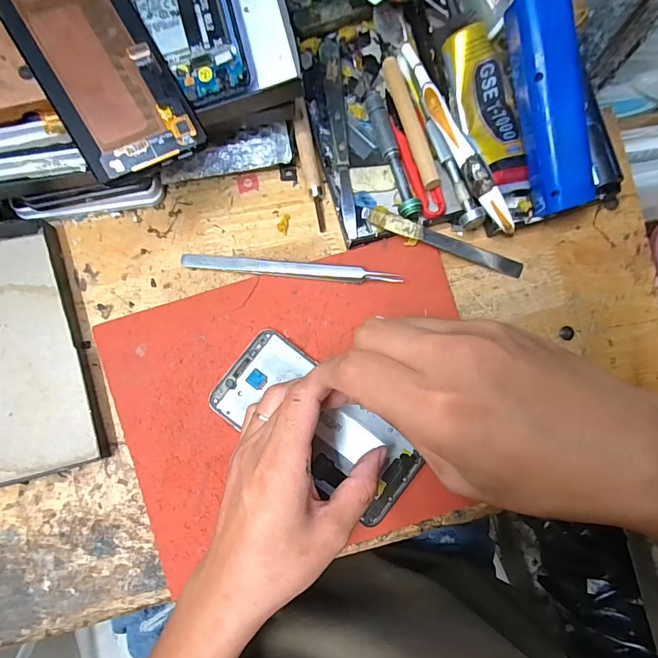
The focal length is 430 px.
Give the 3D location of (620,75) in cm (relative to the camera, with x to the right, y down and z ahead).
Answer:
(29.1, -24.6, 45.8)

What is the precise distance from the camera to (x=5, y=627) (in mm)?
275

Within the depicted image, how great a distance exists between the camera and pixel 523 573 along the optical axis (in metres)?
0.802

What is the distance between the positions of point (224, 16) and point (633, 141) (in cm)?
40.0

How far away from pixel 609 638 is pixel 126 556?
2.419 ft

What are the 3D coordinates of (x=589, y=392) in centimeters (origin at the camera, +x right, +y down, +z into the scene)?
(10.5, 2.7, 16.7)

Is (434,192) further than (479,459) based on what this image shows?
Yes

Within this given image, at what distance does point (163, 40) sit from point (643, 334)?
377 mm

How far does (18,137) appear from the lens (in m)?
0.259

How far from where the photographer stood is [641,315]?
32.6cm

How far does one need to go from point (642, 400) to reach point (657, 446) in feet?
0.070

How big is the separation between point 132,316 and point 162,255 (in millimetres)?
50

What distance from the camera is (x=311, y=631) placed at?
0.286 m

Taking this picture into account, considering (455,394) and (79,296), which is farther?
(79,296)

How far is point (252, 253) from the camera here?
329 mm

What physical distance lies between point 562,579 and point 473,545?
38.6 centimetres

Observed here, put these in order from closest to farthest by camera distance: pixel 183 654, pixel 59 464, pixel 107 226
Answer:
pixel 183 654 < pixel 59 464 < pixel 107 226

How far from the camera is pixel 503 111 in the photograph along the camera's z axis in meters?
0.328

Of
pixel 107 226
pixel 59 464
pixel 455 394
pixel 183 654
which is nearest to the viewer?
pixel 455 394

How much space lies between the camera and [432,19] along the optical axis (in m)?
0.345

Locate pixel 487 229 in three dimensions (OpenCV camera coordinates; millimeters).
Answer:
(120, -71, 331)

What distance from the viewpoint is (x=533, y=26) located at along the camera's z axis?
0.289 meters

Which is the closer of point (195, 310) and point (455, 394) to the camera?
point (455, 394)
